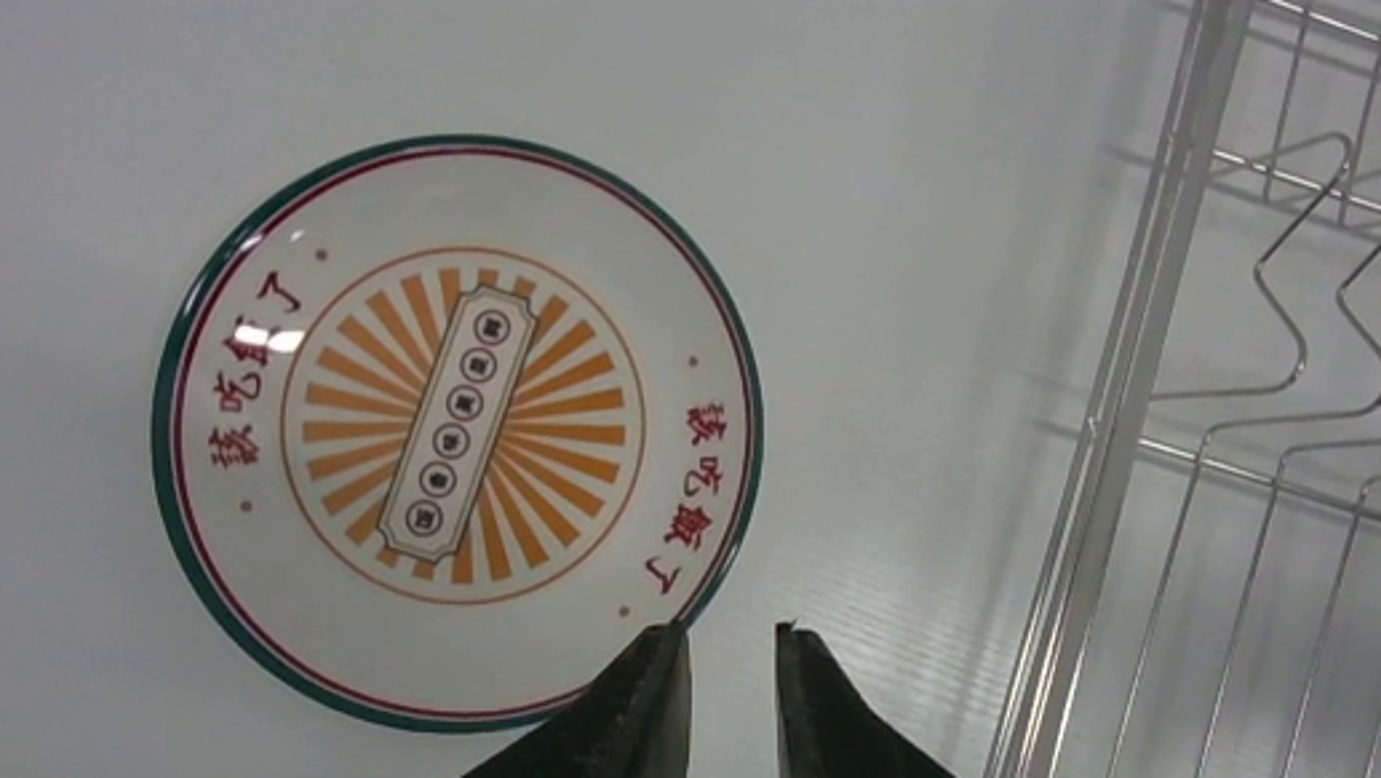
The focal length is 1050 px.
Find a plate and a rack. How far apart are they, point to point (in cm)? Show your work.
Plate: at (458, 431), depth ≈ 35.8 cm
Rack: at (1331, 570), depth ≈ 37.9 cm
Gap in the image plane ≈ 31.5 cm
Depth gap = 37.9 - 35.8 = 2.1 cm
Straight-line distance = √(gap in the image plane² + depth gap²) = √(31.5² + 2.1²) = 31.6 cm
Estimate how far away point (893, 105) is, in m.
0.383
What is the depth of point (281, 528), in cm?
34.8
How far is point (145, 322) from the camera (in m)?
0.358
